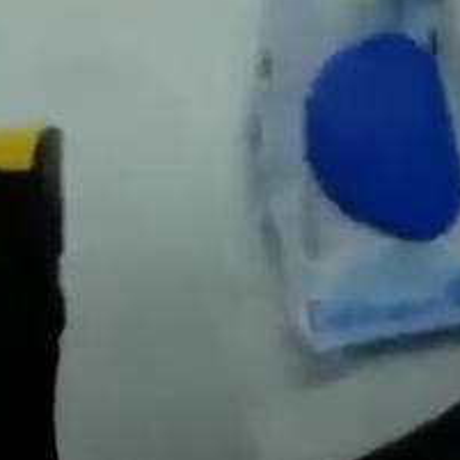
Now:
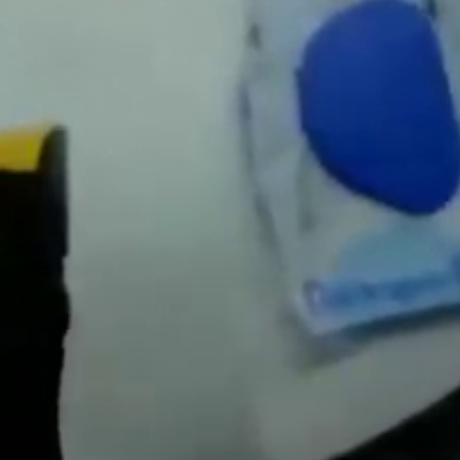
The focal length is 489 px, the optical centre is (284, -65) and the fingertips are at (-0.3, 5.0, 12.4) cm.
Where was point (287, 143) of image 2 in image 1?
[294, 169]
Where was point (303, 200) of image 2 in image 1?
[308, 224]
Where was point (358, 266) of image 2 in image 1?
[359, 288]
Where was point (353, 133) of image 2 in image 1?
[356, 163]
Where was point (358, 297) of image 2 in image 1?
[359, 318]
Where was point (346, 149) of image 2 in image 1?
[349, 178]
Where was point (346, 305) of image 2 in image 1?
[348, 325]
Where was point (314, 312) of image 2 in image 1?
[316, 330]
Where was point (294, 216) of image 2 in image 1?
[299, 239]
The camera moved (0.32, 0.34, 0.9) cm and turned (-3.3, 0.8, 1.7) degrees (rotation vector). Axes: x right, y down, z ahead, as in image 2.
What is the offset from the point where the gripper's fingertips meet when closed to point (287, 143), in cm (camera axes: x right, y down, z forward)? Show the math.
Match in image 1: (294, 169)
Lens distortion: too large to triangulate
Estimated depth ≈ 18.6 cm
Right of the camera ≈ 0.1 cm
Down from the camera ≈ 8.4 cm
Offset = (right, down, depth) − fingertips = (0.1, 8.4, 18.6) − (-0.3, 5.0, 12.4) = (0.4, 3.4, 6.2) cm
Between the fingers? no
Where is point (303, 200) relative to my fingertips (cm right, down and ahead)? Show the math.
Match in image 1: (308, 224)
Lens distortion: too large to triangulate
Estimated depth ≈ 17.0 cm
Right of the camera ≈ 0.7 cm
Down from the camera ≈ 10.3 cm
Offset = (right, down, depth) − fingertips = (0.7, 10.3, 17.0) − (-0.3, 5.0, 12.4) = (1.0, 5.3, 4.6) cm
Between the fingers? no
